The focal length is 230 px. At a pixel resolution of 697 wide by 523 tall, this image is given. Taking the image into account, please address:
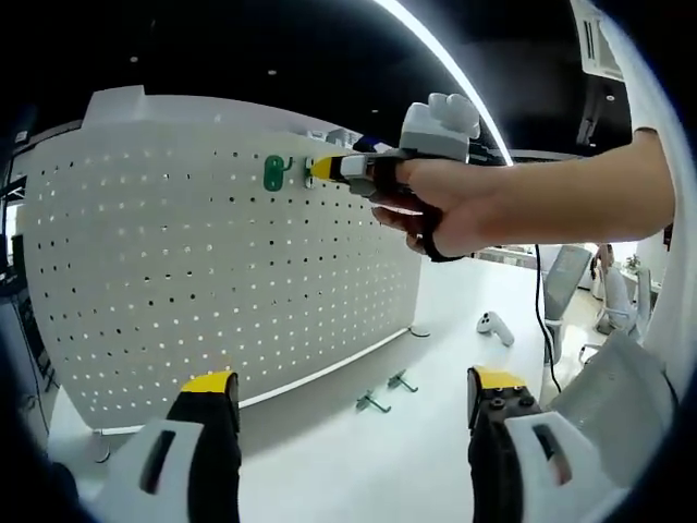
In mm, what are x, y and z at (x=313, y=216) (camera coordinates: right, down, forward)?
(-52, -68, 304)

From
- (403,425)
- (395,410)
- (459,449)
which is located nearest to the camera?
(459,449)

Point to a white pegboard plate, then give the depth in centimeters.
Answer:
(218,272), 22.8 centimeters

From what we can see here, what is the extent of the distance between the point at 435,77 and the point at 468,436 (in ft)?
10.810

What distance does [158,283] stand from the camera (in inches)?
7.01

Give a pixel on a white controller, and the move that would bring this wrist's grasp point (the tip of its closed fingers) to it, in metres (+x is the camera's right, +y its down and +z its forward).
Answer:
(496, 327), offset (0.365, 0.102, 0.357)

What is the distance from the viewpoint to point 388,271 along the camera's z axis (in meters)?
0.448

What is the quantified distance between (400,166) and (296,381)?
1.112 feet

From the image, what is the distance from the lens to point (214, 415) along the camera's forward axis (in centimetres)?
6.1

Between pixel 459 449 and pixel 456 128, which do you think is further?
pixel 459 449

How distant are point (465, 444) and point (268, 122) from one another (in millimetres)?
3220

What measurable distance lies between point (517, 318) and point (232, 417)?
0.791 meters

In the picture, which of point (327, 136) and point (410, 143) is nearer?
point (410, 143)

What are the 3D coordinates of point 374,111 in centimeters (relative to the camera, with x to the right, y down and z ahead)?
(34.6, -235.9, 293.7)

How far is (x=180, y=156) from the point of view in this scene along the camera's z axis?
0.168 m

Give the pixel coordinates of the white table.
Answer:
(361, 469)

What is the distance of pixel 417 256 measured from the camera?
522 millimetres

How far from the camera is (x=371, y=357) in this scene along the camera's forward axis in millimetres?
433

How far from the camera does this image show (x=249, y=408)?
26.7cm

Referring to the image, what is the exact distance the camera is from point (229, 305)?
242mm
